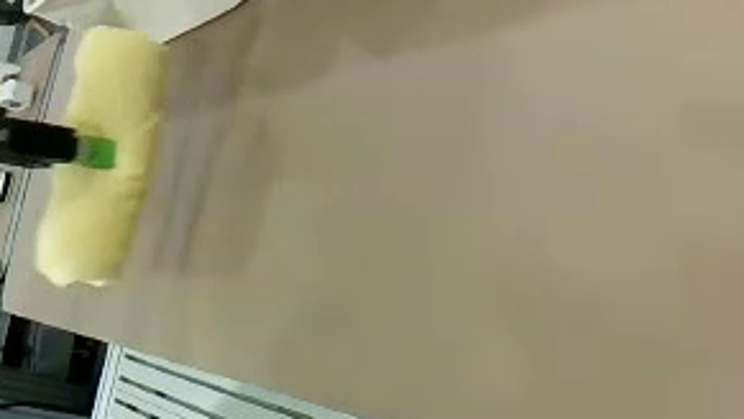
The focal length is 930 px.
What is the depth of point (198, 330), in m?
0.727
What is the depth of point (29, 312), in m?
1.102
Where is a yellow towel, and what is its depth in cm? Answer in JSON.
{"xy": [93, 215], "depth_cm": 76.8}
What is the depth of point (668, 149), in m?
0.392
